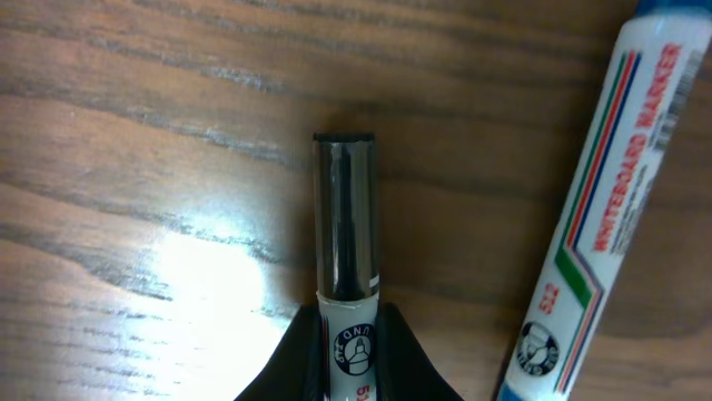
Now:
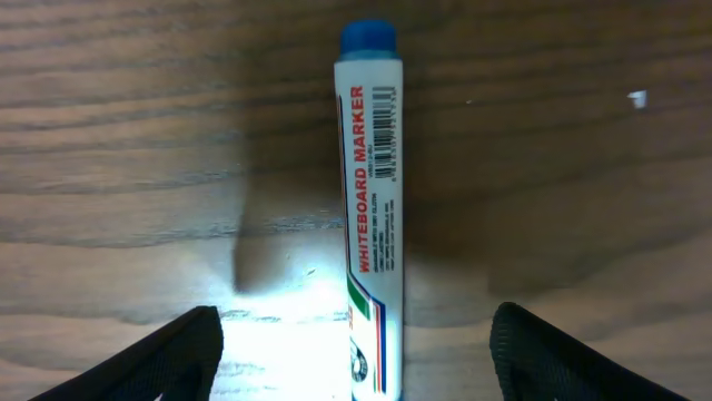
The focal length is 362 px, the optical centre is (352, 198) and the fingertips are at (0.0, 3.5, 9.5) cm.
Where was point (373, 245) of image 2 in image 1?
[621, 222]
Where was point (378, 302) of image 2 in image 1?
[600, 287]
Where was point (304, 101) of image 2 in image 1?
[556, 56]
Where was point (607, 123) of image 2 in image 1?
out of view
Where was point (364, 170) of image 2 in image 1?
[645, 138]
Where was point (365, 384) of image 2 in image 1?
[544, 381]
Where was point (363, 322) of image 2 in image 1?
[572, 308]
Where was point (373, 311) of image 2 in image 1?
[592, 297]
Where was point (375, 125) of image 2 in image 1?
[677, 90]
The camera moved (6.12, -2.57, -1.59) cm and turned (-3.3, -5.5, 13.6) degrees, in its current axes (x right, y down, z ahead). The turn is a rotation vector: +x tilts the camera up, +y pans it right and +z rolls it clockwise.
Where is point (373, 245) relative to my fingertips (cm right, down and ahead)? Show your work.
Same point in image 1: (621, 222)
Lens distortion: small
Without the rotation = (621, 222) rotated by (3.3, 5.5, -13.6) degrees = (675, 129)
Disparity in x = 675 - 373 = 302 px
Pixels from centre = 675 - 352 = 323 px
Depth = (focal length * move right - pixels from centre * move ahead) / disparity = (362 * 6.12 - 323 * (-1.59)) / 302 = (2215.44 - (-513.57)) / 302 = 2729.01 / 302 = 9.0 cm
Right of the camera = (x - centre x) * depth / focal length = (373 - 352) * 9.0 / 362 = 0.5 cm
Down from the camera = (y - centre y) * depth / focal length = (245 - 198) * 9.0 / 362 = 1.2 cm
From the fingertips = (right, down, depth) - fingertips = (0.5, 1.2, 9.0) - (0.0, 3.5, 9.5) = (0.5, -2.3, -0.5) cm
Would the fingertips close on that exact spot? no
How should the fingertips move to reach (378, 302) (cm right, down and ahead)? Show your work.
Same point in image 1: (600, 287)
Lens distortion: small
Without the rotation = (600, 287) rotated by (3.3, 5.5, -13.6) degrees = (665, 202)
Disparity in x = 665 - 378 = 287 px
Pixels from centre = 665 - 352 = 313 px
Depth = (focal length * move right - pixels from centre * move ahead) / disparity = (362 * 6.12 - 313 * (-1.59)) / 287 = (2215.44 - (-497.67)) / 287 = 2713.11 / 287 = 9.5 cm
Right of the camera = (x - centre x) * depth / focal length = (378 - 352) * 9.5 / 362 = 0.7 cm
Down from the camera = (y - centre y) * depth / focal length = (302 - 198) * 9.5 / 362 = 2.7 cm
From the fingertips = (right, down, depth) - fingertips = (0.7, 2.7, 9.5) - (0.0, 3.5, 9.5) = (0.7, -0.8, 0.0) cm
Would the fingertips close on that exact spot? yes
